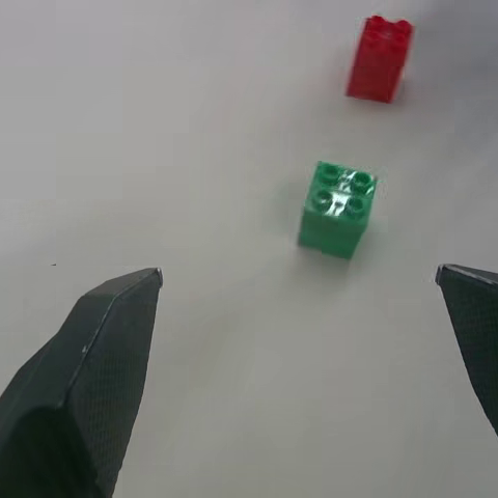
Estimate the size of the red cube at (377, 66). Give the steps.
Physical size ~ 5.0 cm
Edge pixels: (369, 100), (390, 20)
Size in the image = sqrt((390 - 369)**2 + (100 - 20)**2) = 83 px
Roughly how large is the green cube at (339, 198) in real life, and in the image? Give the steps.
Physical size ~ 4.6 cm
Edge pixels: (325, 253), (348, 167)
Size in the image = sqrt((348 - 325)**2 + (253 - 167)**2) = 89 px
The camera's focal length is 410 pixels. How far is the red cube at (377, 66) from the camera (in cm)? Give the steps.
Distance from the camera = focal length * physical size / size in the image = 410 * 5.0 / 83 = 24.7 cm
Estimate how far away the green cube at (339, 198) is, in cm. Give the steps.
Distance from the camera = focal length * physical size / size in the image = 410 * 4.6 / 89 = 21.2 cm
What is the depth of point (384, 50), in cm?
25.3
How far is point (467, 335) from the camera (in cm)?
8.9
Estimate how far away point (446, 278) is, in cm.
9.7
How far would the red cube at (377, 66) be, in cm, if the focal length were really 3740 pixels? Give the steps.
Distance from the camera = focal length * physical size / size in the image = 3740 * 5.0 / 83 = 225.3 cm
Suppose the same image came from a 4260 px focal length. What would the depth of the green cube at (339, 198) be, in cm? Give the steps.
Distance from the camera = focal length * physical size / size in the image = 4260 * 4.6 / 89 = 220.2 cm
